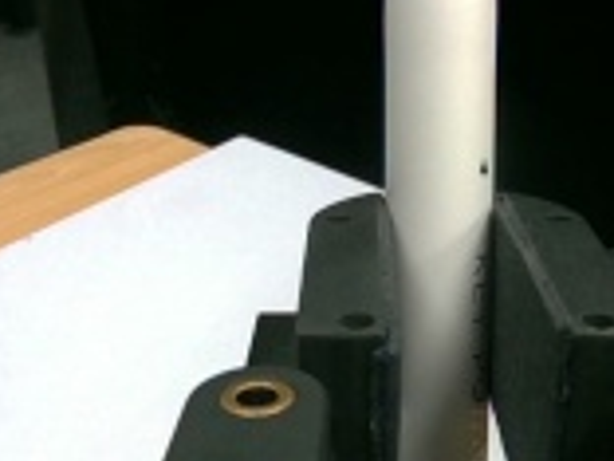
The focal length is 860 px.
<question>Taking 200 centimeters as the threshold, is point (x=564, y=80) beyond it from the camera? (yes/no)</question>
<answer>No.</answer>
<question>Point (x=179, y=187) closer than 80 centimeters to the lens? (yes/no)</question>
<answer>Yes.</answer>
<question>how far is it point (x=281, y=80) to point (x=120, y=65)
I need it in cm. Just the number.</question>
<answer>40.5</answer>
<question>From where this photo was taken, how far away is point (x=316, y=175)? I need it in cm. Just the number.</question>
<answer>60.9</answer>
